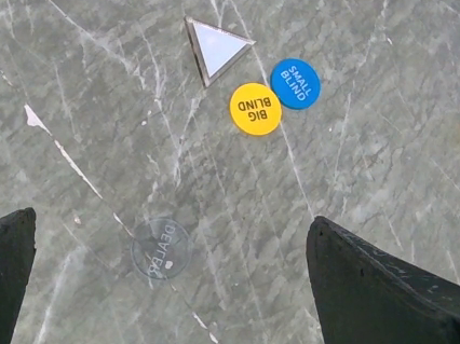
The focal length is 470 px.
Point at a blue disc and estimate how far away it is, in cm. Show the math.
Position in the image: (293, 79)
Edges: (295, 59), (295, 108)
Apparent size = 108 − 59 = 49 px
Real size ≈ 4.8 cm
Depth = focal length × real size / apparent size = 470 × 4.8 / 49 = 46.0 cm
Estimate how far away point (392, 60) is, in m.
0.48
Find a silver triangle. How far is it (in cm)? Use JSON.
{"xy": [219, 46], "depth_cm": 43.0}
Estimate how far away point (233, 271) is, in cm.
39.5
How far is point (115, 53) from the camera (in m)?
0.41
